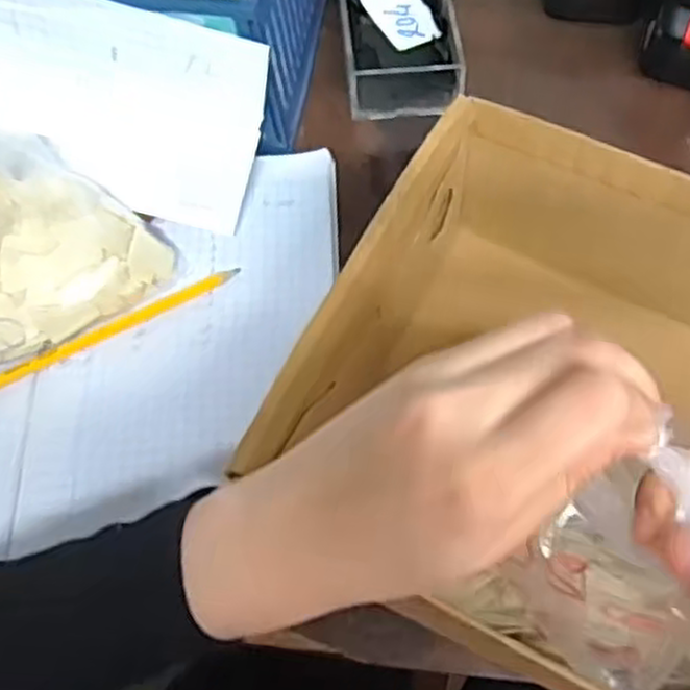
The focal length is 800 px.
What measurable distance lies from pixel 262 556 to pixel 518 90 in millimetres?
419

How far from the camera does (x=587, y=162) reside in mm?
403

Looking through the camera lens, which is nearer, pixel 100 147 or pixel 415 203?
pixel 415 203

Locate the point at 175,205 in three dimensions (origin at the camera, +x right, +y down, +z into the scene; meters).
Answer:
(-0.105, -0.091, 0.528)

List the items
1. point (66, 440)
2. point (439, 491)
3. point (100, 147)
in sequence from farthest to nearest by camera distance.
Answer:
1. point (100, 147)
2. point (66, 440)
3. point (439, 491)

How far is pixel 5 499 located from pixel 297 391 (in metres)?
0.201

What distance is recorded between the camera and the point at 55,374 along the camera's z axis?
488mm

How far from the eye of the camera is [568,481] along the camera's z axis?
228 millimetres

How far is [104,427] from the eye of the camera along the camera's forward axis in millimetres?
471

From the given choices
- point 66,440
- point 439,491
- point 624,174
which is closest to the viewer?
point 439,491

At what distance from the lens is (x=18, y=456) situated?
1.547ft

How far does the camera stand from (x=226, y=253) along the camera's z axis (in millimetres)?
516

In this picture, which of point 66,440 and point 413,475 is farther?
point 66,440

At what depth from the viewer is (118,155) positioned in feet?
1.704

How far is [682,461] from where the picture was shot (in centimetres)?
23.2

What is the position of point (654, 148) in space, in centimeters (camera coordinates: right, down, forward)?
(22.2, -14.2, 53.8)

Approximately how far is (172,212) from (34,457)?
0.553ft

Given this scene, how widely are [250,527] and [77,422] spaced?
0.245 metres

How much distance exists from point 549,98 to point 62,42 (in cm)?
31.9

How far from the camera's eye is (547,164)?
1.389 ft

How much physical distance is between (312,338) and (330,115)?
0.877 ft

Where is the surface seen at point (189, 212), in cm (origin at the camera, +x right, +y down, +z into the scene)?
(-9.7, -8.7, 52.8)

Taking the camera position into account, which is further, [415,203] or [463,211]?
[463,211]
